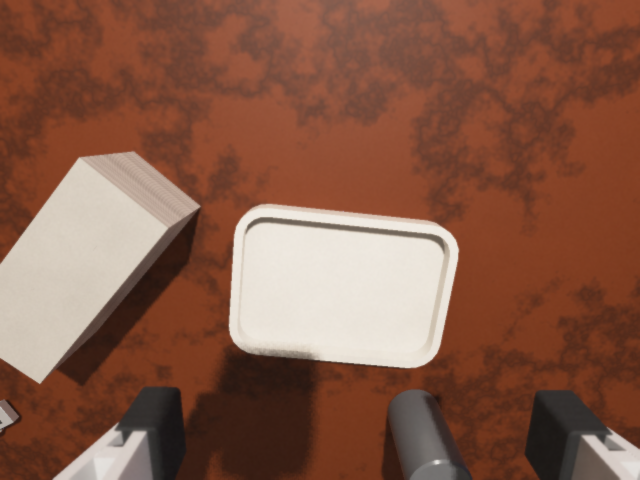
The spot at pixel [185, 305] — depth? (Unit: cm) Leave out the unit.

19.7

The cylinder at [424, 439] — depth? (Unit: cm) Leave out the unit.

17.7

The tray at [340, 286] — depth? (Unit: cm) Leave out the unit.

19.3

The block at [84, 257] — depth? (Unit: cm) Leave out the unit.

14.5

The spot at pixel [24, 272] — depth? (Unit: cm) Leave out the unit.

14.6

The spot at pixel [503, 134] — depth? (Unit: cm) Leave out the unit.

17.9

